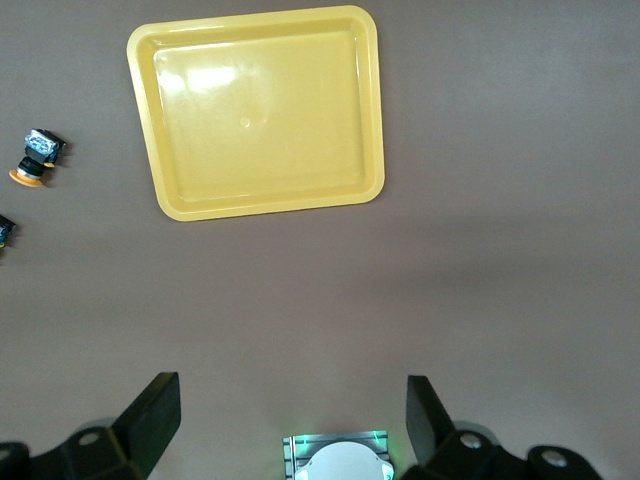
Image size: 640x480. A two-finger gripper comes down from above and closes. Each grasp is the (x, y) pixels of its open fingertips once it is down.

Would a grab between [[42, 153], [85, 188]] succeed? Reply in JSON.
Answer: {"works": false, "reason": "finger_hits_object"}

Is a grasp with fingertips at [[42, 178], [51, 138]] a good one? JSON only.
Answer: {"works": false, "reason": "too_narrow"}

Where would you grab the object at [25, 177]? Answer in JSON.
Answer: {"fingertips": [[45, 188], [48, 127]]}

